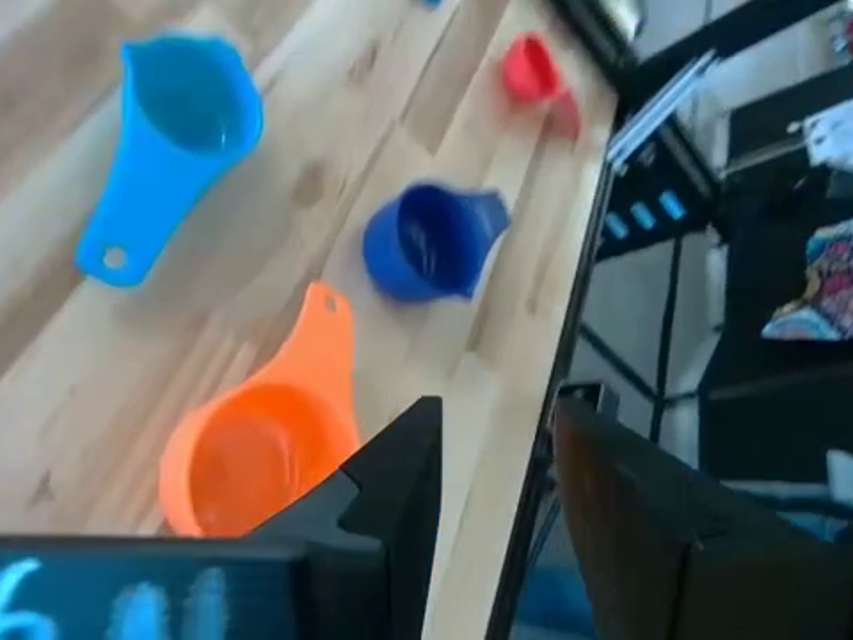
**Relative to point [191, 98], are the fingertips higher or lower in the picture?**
lower

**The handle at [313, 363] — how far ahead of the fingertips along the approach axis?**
about 15.8 centimetres

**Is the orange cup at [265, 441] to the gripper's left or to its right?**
left

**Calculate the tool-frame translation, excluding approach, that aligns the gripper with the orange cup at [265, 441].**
left: 10.9 centimetres; down: 10.5 centimetres

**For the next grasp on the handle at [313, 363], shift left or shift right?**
left

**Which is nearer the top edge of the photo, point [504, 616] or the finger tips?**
the finger tips

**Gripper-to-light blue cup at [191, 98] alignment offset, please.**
left: 14.8 centimetres; up: 6.4 centimetres

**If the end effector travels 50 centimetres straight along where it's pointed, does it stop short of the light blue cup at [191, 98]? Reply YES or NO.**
NO

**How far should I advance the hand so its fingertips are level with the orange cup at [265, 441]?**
about 16.6 centimetres

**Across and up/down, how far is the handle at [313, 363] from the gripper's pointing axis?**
left: 7.8 centimetres; down: 5.7 centimetres

